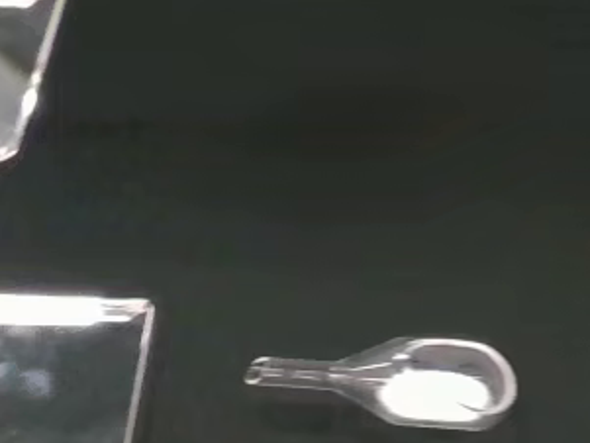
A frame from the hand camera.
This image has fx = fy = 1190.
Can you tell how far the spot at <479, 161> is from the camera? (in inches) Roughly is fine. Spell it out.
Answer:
twenty-two inches
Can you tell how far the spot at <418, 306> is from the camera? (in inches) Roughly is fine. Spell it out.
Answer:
twenty inches
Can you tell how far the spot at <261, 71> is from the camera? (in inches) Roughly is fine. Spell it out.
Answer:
twenty-four inches
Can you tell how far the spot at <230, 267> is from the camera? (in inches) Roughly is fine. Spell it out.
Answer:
twenty-one inches
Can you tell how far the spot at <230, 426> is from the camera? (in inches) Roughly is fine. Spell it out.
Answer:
nineteen inches
